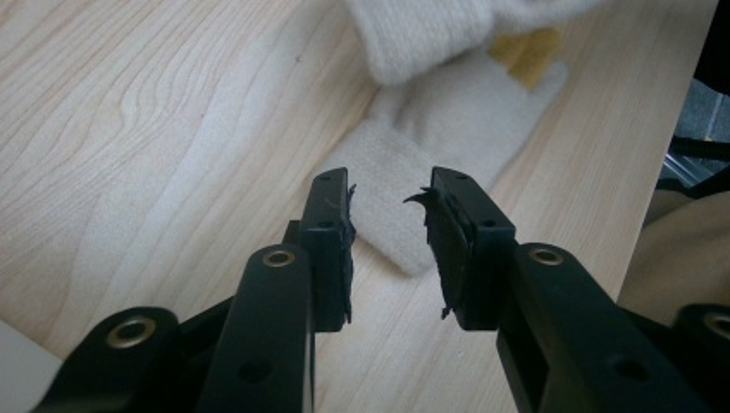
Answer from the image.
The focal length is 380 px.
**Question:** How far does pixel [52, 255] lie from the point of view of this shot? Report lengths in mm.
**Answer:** 159 mm

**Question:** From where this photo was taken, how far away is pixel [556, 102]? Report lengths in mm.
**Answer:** 252 mm

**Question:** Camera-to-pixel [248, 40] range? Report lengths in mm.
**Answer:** 208 mm

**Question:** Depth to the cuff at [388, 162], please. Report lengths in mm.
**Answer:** 191 mm

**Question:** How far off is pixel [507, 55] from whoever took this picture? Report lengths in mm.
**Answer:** 230 mm

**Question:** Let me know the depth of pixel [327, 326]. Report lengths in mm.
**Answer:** 86 mm

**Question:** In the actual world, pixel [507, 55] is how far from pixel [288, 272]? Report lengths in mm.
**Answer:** 217 mm

